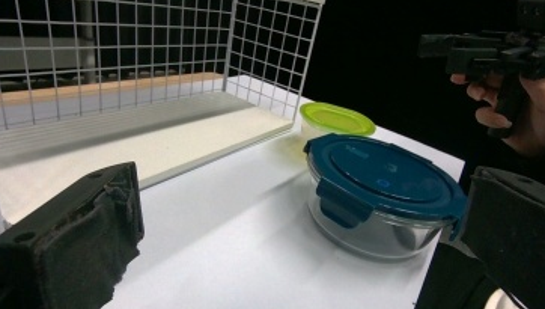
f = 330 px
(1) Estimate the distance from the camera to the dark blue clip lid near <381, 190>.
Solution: 27.0 centimetres
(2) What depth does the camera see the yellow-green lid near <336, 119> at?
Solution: 44.6 centimetres
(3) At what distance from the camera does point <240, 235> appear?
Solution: 28.5 centimetres
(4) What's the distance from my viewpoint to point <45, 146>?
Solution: 32.0 centimetres
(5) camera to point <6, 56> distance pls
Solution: 38.1 centimetres
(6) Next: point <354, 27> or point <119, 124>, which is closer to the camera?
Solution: point <119, 124>
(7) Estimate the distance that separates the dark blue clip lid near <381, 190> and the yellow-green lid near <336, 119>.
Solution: 19.2 centimetres
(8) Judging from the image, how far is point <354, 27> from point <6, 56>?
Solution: 107.6 centimetres
